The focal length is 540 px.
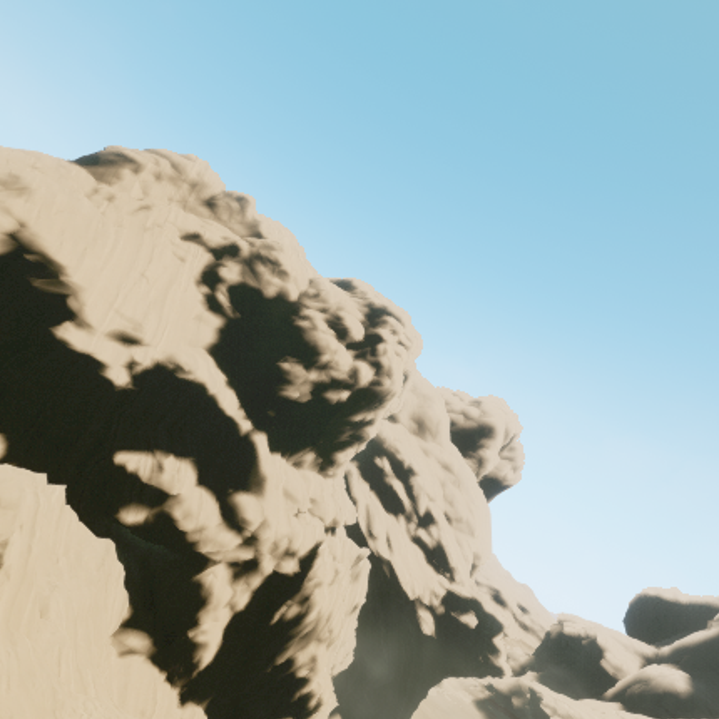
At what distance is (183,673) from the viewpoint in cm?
3243

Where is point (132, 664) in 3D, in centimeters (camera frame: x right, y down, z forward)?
(-1219, 1640, 3072)

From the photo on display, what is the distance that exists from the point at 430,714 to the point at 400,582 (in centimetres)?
3959

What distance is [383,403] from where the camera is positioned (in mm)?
46287

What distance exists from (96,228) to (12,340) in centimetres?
911

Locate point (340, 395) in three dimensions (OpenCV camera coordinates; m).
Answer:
(-1.44, 2.73, 42.94)

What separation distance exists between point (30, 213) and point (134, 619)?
958 inches

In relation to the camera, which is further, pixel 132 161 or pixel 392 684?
pixel 392 684

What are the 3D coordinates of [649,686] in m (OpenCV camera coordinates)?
(41.20, 45.98, 77.06)

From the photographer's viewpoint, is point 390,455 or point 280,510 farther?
point 390,455

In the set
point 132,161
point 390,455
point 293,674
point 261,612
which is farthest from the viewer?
point 390,455

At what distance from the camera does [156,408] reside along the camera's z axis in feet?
118

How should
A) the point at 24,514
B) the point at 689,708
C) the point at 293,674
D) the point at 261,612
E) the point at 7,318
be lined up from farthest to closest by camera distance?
the point at 689,708 > the point at 293,674 > the point at 261,612 > the point at 7,318 > the point at 24,514

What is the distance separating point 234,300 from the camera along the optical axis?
146 ft

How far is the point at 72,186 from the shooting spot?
38.5 m

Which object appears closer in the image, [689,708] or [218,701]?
[218,701]

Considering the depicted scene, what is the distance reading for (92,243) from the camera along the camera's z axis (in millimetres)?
34798

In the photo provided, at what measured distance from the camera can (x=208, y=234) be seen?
147ft

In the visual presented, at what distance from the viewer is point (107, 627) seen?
27961 millimetres

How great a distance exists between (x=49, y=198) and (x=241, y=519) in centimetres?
2368

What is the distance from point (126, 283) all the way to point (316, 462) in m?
19.4

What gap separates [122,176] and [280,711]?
1654 inches

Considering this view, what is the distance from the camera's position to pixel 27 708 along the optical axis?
1714 cm
